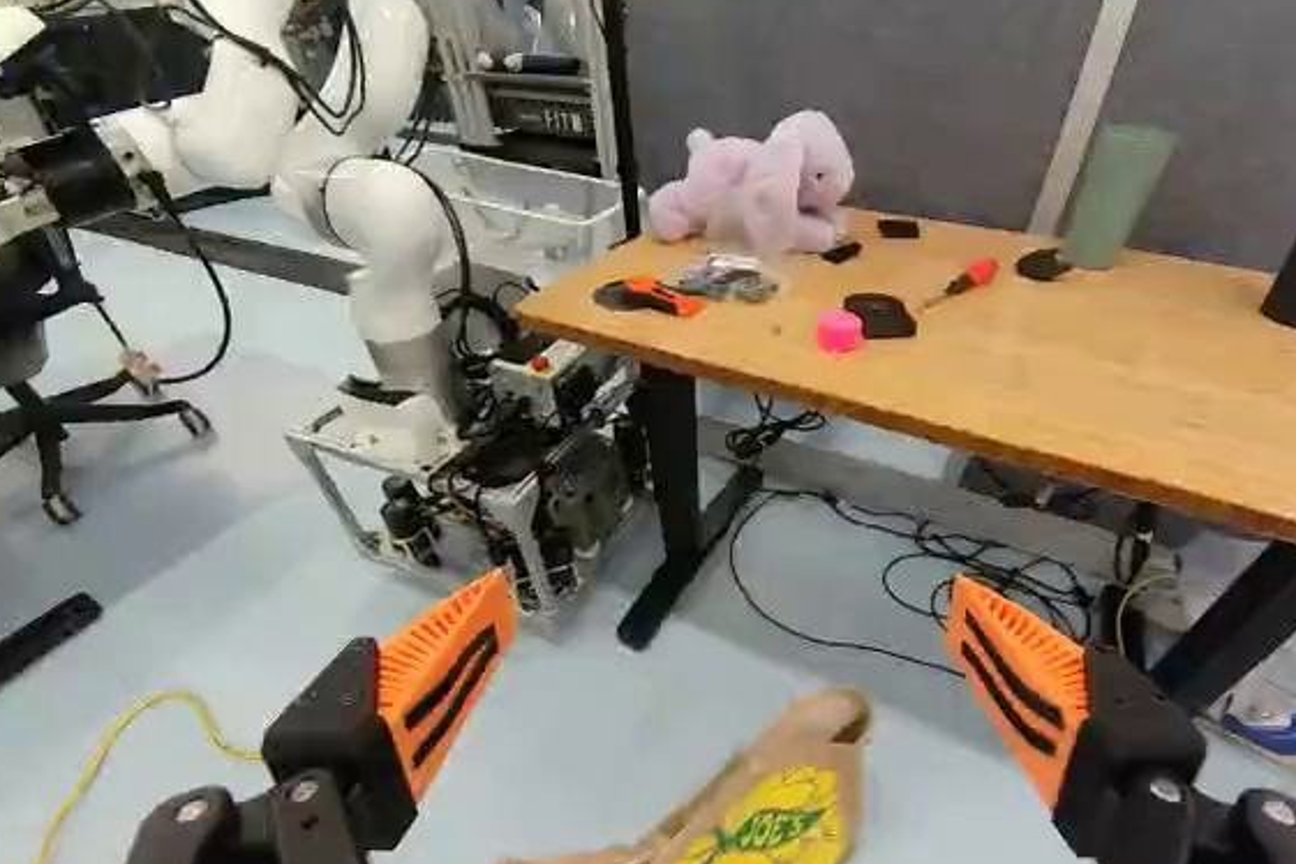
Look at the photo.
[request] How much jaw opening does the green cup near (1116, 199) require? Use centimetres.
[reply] 9.1
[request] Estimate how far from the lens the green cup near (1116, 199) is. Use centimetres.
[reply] 71.5
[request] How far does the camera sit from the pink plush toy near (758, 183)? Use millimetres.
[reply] 735
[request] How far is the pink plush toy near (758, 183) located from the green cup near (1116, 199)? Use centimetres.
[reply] 47.0
